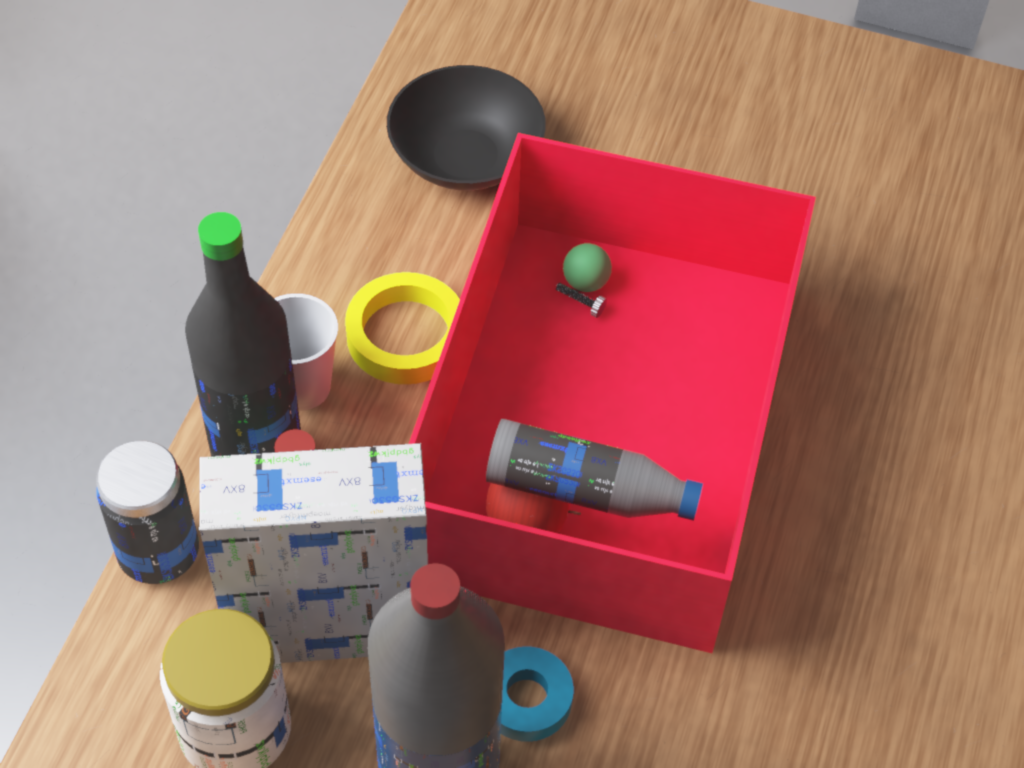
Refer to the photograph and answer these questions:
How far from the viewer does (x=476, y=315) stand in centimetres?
153.8

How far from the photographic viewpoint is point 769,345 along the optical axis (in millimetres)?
1585

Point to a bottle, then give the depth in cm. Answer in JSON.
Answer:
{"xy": [239, 349], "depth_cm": 132.8}

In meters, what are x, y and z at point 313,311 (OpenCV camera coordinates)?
(-0.165, -0.060, 1.509)

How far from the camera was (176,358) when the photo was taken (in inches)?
103.13

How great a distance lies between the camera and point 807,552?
1472 mm

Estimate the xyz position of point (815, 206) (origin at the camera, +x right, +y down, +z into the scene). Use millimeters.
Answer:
(282, -165, 1681)

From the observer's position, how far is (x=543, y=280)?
1620 millimetres

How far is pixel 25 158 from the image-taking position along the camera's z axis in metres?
2.828

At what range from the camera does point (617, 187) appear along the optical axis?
1579 millimetres

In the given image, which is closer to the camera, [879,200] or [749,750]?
[749,750]

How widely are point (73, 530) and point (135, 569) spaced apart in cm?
108.0

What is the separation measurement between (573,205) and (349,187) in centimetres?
21.7

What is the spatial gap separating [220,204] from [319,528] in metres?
1.621

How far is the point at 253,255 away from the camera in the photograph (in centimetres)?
273.0

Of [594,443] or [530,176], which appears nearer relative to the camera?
[594,443]

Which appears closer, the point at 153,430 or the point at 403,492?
the point at 403,492

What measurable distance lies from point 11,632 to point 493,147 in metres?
1.068

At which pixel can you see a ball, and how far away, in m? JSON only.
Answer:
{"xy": [587, 267], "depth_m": 1.581}
